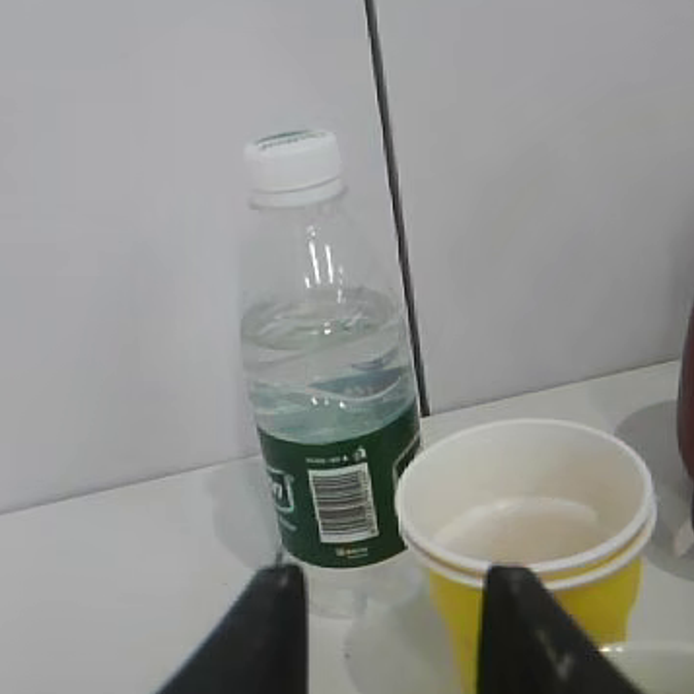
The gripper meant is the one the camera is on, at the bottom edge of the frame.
State the lateral offset of the yellow cup at 547,494 with respect to the gripper tips.
5.3 cm right
would 8 cm of forward travel leave the gripper short of the yellow cup at 547,494
Yes
